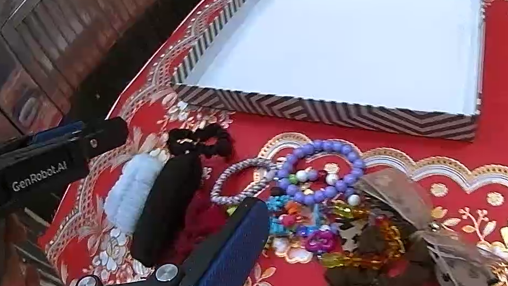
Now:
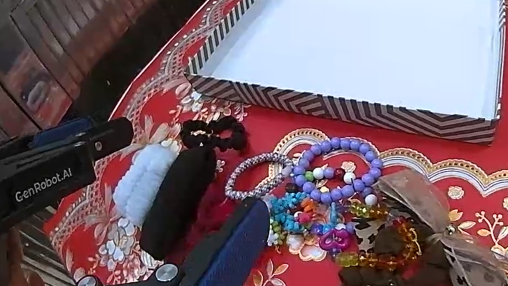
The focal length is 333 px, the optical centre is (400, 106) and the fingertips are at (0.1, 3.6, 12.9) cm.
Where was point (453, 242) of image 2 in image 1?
[436, 239]
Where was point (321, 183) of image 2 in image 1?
[305, 186]
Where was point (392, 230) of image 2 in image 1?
[375, 229]
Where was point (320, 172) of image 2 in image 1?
[303, 174]
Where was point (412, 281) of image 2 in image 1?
[397, 279]
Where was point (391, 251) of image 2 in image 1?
[374, 250]
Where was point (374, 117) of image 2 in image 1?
[355, 119]
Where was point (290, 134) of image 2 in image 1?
[274, 139]
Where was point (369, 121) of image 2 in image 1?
[351, 122]
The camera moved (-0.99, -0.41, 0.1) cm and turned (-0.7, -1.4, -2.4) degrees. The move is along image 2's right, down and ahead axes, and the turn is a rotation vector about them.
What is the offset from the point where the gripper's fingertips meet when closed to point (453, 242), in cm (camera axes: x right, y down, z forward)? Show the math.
Match in image 1: (436, 239)
Lens distortion: too large to triangulate
Depth ≈ 19.8 cm
Right of the camera ≈ 3.4 cm
Down from the camera ≈ 8.7 cm
Offset = (right, down, depth) − fingertips = (3.4, 8.7, 19.8) − (0.1, 3.6, 12.9) = (3.3, 5.1, 6.9) cm
Between the fingers? no
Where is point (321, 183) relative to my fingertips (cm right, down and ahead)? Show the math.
Match in image 1: (305, 186)
Lens distortion: too large to triangulate
Depth ≈ 26.3 cm
Right of the camera ≈ -6.5 cm
Down from the camera ≈ 6.3 cm
Offset = (right, down, depth) − fingertips = (-6.5, 6.3, 26.3) − (0.1, 3.6, 12.9) = (-6.6, 2.7, 13.4) cm
Between the fingers? no
